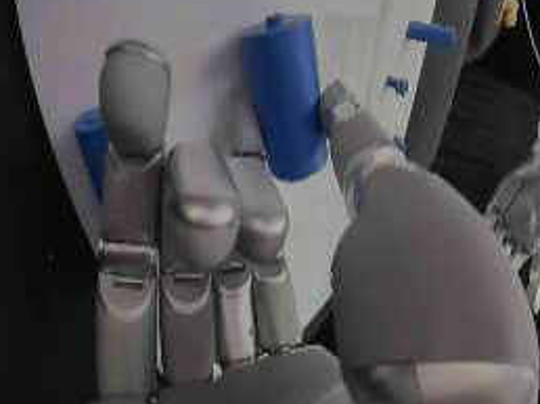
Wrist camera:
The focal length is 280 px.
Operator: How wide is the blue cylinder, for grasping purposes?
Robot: 1.3 inches.
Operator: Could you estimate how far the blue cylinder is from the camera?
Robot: 4.8 inches.
